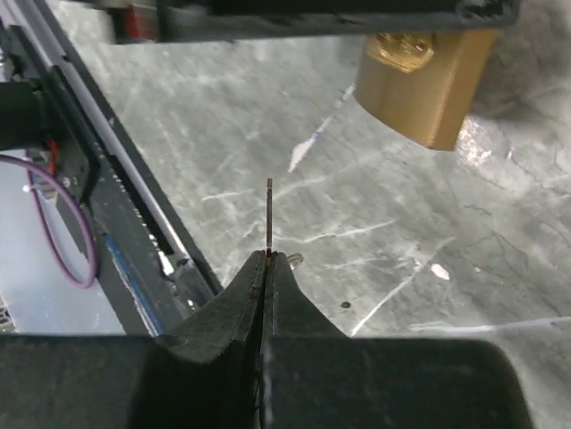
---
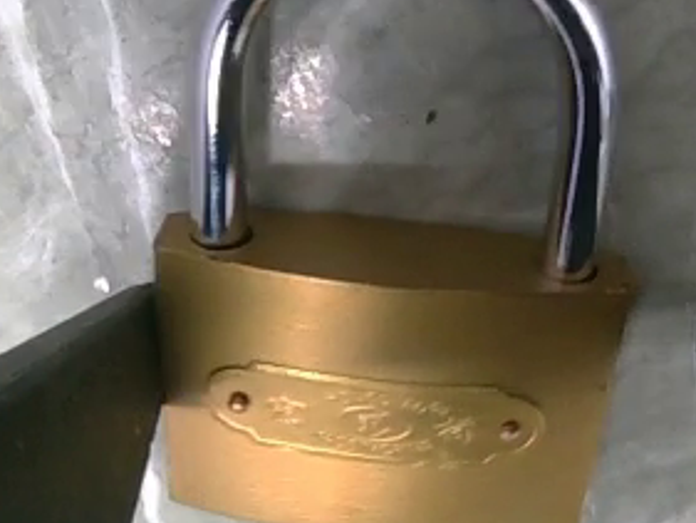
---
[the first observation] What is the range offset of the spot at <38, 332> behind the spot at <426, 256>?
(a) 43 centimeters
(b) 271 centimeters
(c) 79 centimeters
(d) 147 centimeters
a
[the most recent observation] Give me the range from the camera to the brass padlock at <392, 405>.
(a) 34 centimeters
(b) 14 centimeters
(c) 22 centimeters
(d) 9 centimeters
b
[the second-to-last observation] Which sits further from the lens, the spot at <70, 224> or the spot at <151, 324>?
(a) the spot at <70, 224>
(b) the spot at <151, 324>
a
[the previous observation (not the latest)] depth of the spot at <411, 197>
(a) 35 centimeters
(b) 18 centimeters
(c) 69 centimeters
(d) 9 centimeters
b
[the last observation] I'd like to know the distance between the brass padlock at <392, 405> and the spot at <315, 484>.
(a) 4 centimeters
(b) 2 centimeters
b
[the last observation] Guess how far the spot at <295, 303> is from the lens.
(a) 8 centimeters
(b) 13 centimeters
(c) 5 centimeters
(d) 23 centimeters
b
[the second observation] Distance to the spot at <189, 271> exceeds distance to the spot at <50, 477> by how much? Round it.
2 centimeters
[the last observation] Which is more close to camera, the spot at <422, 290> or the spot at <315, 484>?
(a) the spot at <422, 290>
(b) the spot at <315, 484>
a
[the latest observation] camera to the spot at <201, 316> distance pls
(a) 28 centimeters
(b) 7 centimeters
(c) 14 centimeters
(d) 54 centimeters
c
